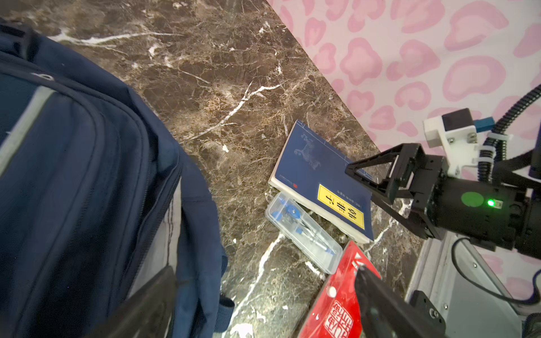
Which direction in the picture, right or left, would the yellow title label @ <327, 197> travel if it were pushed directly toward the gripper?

left

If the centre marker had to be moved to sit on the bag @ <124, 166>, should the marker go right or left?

left

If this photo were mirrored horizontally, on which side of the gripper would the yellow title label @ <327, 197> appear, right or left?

left

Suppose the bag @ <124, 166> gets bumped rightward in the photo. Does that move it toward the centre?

yes

